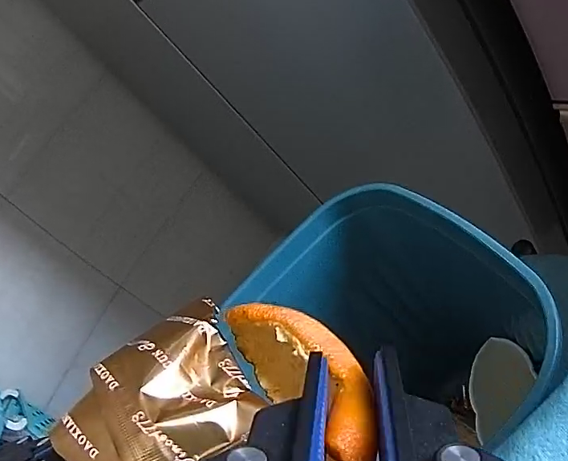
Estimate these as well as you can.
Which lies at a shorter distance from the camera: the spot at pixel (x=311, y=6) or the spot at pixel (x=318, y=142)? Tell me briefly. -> The spot at pixel (x=311, y=6), it seems.
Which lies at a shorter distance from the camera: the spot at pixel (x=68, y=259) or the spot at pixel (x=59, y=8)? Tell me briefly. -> The spot at pixel (x=59, y=8), it seems.
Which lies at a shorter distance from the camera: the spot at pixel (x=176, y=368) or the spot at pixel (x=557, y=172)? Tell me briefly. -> The spot at pixel (x=176, y=368), it seems.
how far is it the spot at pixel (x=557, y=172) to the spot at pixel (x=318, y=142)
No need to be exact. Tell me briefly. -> About 16 inches.
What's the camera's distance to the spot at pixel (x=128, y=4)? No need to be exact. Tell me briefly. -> About 31 inches.
